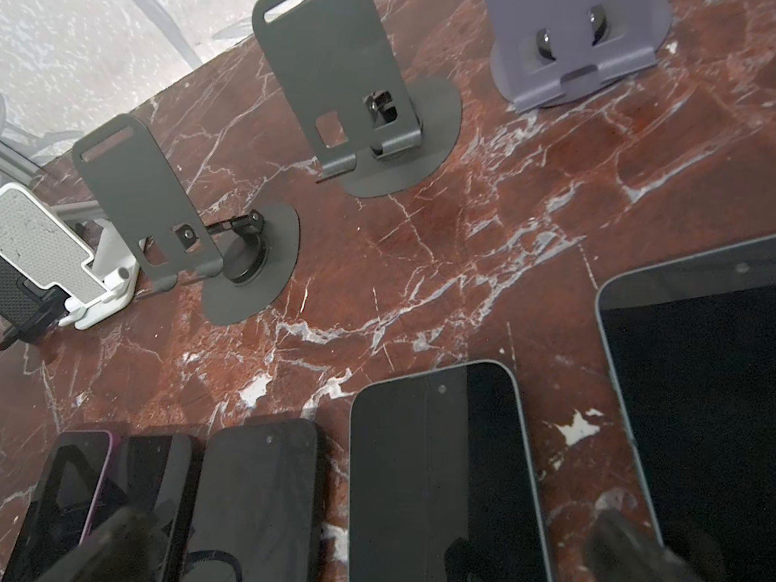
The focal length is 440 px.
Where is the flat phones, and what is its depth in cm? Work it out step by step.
Pixel: (451, 514)
Endpoints: (349, 514), (538, 514)
Span in pixels = 538 - 349 = 189 px
Actual span ≈ 6.9 cm
Depth = focal length · actual span / span in pixels = 440 · 6.9 / 189 = 16.1 cm
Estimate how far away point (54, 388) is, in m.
0.351
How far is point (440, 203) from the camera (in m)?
0.229
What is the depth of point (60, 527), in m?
0.258
